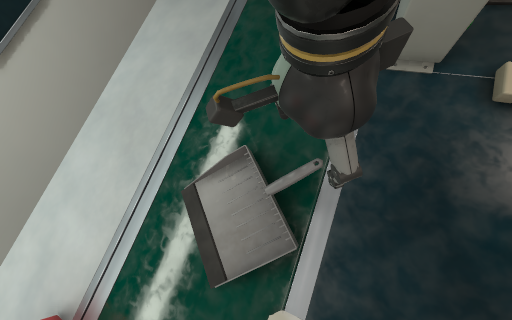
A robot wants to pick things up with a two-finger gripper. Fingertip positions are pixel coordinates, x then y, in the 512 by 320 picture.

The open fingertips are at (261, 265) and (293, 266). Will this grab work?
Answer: No

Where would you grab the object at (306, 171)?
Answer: [[270, 213], [287, 210]]

